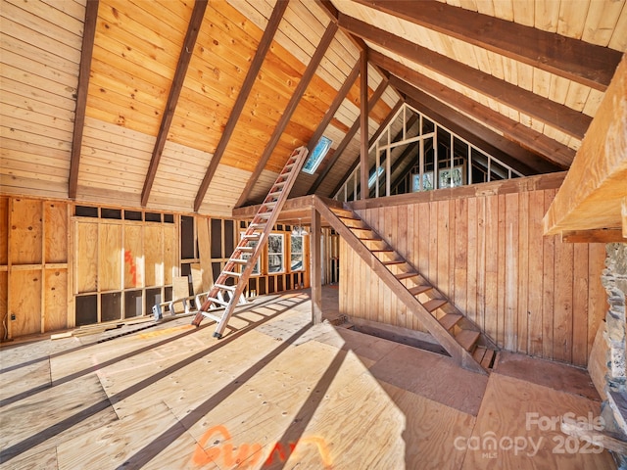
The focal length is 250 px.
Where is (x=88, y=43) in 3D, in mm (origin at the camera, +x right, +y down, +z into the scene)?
(-2650, -2257, 2992)

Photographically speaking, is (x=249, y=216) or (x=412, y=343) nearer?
(x=412, y=343)

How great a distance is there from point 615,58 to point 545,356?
10.5 ft

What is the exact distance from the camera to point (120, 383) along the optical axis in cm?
269

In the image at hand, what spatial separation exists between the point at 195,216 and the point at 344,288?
3.88 meters

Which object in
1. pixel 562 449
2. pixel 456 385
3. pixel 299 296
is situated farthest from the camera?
pixel 299 296

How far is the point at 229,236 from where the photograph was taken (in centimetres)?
687

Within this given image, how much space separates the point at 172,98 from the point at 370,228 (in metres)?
3.85

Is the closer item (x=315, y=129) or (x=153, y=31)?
(x=153, y=31)

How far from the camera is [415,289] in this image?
12.2ft

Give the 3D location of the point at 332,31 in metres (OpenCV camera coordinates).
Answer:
(0.32, -3.41, 4.26)

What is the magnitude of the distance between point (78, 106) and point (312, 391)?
456 centimetres

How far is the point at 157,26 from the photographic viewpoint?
329 cm

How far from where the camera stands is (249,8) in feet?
11.7

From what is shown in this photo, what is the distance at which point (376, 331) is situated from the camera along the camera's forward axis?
453cm

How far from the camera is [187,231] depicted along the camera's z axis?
5973mm

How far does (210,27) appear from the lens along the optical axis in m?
3.53

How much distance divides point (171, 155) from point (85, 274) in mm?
2633

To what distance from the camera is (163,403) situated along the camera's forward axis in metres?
2.34

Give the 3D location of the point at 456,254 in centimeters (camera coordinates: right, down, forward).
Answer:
(213, 29, 379)

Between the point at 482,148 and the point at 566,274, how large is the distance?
2897 mm

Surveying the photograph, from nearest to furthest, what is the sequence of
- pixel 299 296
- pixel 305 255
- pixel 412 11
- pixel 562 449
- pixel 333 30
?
pixel 562 449, pixel 412 11, pixel 333 30, pixel 299 296, pixel 305 255

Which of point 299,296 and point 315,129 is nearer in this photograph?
point 315,129
